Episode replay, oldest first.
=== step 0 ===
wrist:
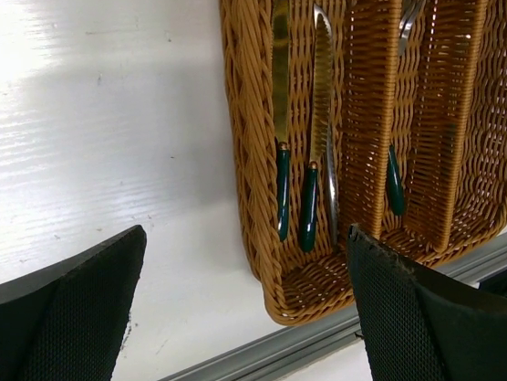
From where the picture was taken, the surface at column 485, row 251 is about 0.514 m away.
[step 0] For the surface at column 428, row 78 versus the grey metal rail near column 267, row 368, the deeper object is the grey metal rail near column 267, row 368.
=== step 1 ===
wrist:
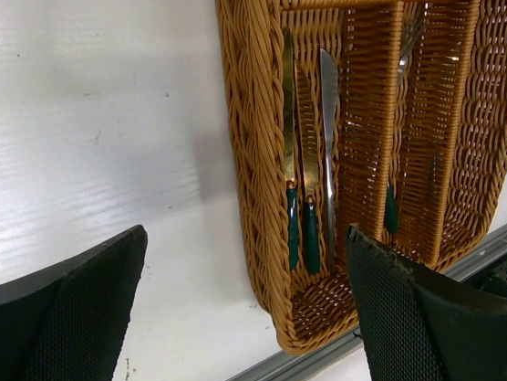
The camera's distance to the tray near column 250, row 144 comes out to 0.231 m.
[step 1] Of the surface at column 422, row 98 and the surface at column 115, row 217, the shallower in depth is the surface at column 115, row 217.
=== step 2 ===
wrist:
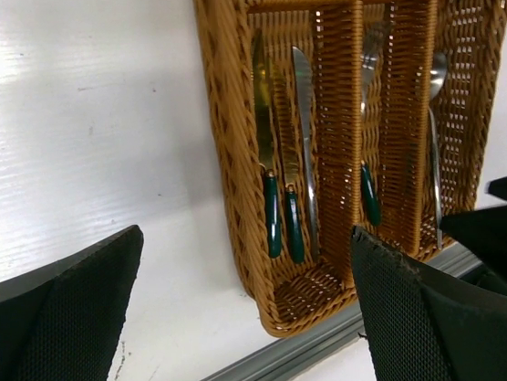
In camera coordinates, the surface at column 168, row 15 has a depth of 0.238 m.
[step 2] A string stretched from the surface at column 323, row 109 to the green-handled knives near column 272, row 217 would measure 0.102 m.
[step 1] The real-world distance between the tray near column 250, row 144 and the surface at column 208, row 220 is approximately 0.074 m.
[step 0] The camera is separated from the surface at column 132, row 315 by 0.292 m.
